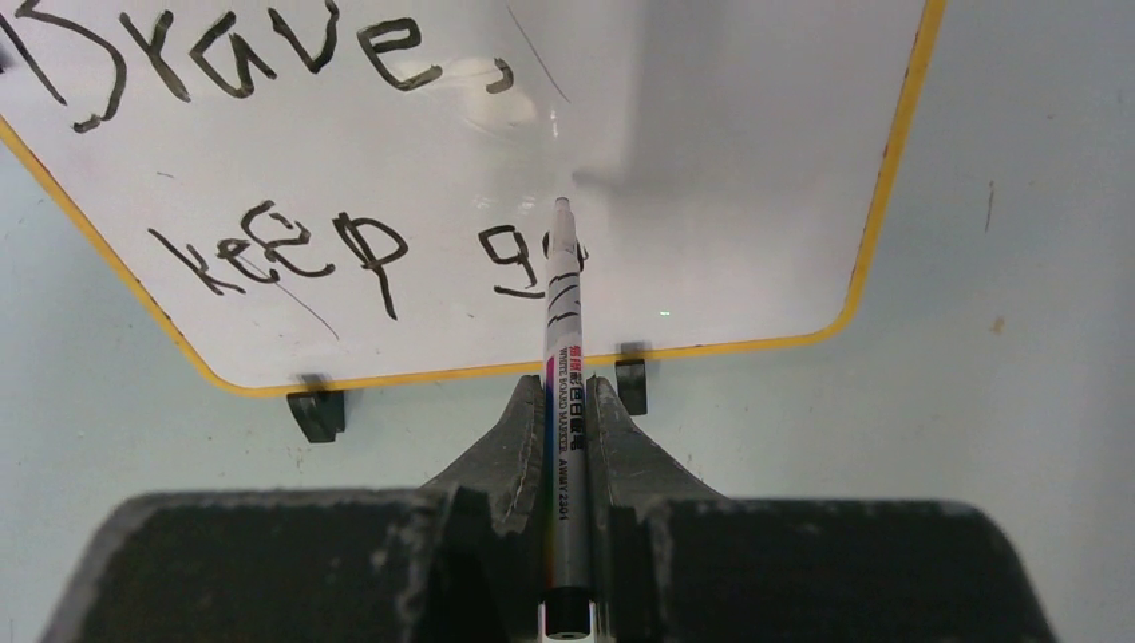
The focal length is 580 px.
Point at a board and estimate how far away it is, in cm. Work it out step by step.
Position in the image: (309, 157)
Edges: (54, 197), (886, 197)
Apparent size = 886 - 54 = 832 px
Real size ~ 29.2 cm
Depth = focal length * real size / apparent size = 580 * 29.2 / 832 = 20.4 cm
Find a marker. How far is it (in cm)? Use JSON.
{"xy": [565, 442], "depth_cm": 9.7}
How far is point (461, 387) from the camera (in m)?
0.290
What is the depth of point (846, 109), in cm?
18.1
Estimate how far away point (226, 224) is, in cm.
20.7
